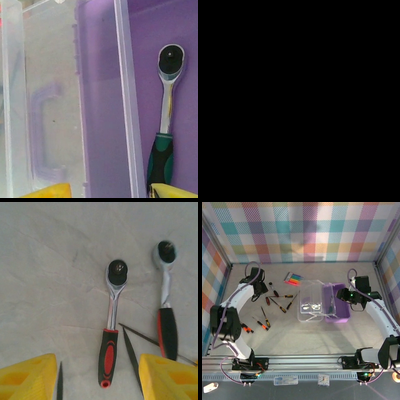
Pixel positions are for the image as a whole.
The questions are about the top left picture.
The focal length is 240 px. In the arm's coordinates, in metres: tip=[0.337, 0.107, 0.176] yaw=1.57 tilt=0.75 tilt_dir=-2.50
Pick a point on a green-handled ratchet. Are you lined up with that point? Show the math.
Green-handled ratchet: at (165, 135)
Spot straight below the gripper: (192, 158)
Error right in the picture ≈ -0.022 m
Error up in the picture ≈ 0.022 m
Picture right, in the arm's axes = (cos(yaw), sin(yaw)) = (cos(1.57), sin(1.57)) = (0.001, 1.000)
Picture up, in the arm's axes = (-sin(yaw), cos(yaw)) = (-1.000, 0.001)
Move = error right × picture right + error up × picture up = -0.022 × (0.001, 1.000) + 0.022 × (-1.000, 0.001) = (-0.022, -0.022) m
New position = tip + move = (0.337, 0.107) + (-0.022, -0.022) = (0.315, 0.085) m
Distance to move = √((-0.022)² + (-0.022)²) = 0.031 m
Lined up (within 0.02 m)? 0.031 ≥ 0.02, so no
